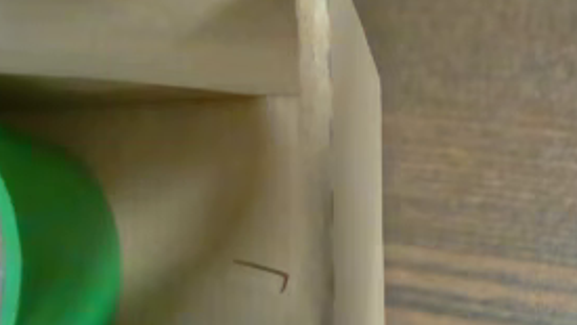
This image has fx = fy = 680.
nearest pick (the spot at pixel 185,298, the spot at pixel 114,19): The spot at pixel 114,19.
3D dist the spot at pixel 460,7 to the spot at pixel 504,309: 0.089 m.
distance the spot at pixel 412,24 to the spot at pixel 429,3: 0.008 m.
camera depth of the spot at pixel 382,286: 0.187 m.
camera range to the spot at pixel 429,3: 0.202 m.
